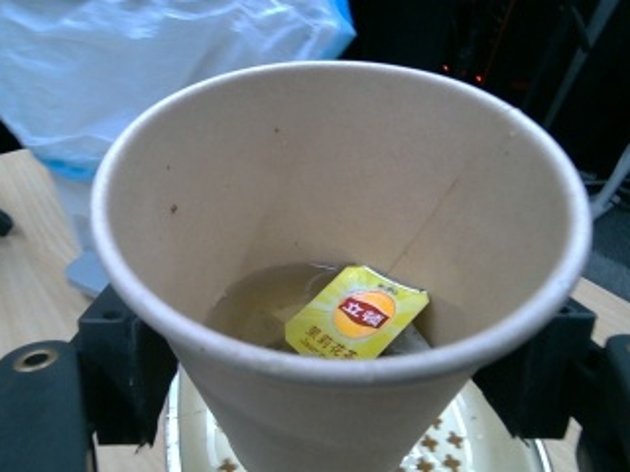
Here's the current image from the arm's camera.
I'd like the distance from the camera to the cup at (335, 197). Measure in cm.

12.1 cm

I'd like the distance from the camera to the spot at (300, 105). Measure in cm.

9.6 cm

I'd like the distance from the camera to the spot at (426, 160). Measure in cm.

9.6 cm

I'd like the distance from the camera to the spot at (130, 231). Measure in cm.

6.8 cm

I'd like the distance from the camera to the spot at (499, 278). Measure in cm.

8.2 cm

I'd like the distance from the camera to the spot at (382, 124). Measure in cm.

9.7 cm

